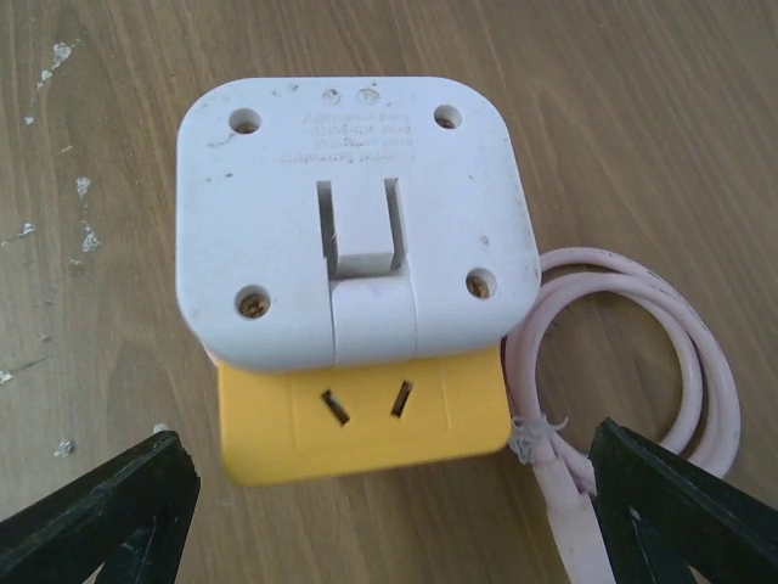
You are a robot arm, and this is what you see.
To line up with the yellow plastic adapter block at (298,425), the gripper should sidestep left.
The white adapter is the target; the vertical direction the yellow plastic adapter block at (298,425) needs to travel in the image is up.
